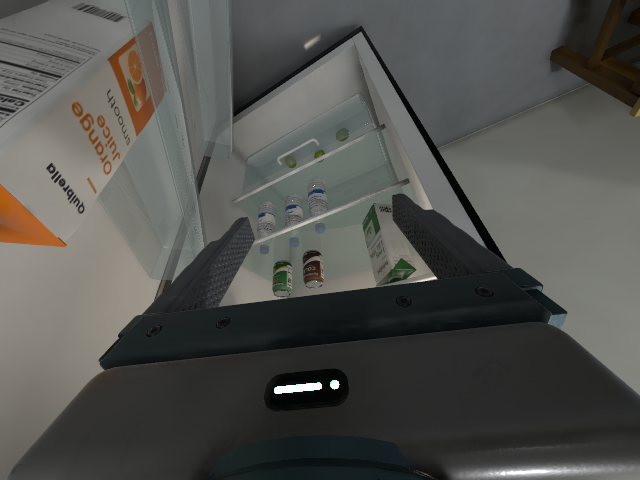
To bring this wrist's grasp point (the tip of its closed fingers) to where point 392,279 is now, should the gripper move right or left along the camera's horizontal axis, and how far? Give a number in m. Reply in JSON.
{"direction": "right", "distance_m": 0.162}

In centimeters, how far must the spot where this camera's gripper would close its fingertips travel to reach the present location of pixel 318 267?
51.3

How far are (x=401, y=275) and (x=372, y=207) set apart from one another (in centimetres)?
18.9

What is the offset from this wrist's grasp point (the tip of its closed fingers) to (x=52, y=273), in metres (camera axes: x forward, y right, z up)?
(0.035, -0.286, -0.056)

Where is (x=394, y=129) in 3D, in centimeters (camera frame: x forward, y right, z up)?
(45.9, 15.0, 22.3)

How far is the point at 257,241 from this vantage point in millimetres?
689

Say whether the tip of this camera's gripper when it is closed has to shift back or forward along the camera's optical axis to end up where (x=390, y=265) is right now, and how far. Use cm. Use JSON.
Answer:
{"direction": "forward", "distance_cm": 27.9}

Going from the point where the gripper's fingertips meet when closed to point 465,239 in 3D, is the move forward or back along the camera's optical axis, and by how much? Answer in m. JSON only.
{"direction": "back", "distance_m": 0.092}

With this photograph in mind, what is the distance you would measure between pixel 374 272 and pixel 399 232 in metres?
0.11

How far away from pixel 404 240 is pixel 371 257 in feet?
0.30

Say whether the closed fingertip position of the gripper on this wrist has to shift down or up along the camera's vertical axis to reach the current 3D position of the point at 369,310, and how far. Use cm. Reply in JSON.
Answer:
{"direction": "down", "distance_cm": 4.1}

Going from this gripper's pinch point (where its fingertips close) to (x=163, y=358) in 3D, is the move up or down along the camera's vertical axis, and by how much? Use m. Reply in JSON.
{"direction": "down", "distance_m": 0.055}

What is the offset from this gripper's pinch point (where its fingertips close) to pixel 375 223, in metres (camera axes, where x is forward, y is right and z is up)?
(0.358, 0.137, 0.021)

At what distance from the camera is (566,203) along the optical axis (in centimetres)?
84.1

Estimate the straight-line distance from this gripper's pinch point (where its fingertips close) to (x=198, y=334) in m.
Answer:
0.15

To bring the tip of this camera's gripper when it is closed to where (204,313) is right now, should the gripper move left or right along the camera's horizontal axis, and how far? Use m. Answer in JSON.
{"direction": "left", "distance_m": 0.041}

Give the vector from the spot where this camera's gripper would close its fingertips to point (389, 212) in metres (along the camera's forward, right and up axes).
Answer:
(0.368, 0.175, 0.050)

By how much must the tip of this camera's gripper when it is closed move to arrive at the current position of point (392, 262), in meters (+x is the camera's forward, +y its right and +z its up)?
(0.281, 0.155, -0.068)

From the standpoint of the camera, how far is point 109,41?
0.589 feet

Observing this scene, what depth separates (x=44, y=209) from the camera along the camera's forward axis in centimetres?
13.0
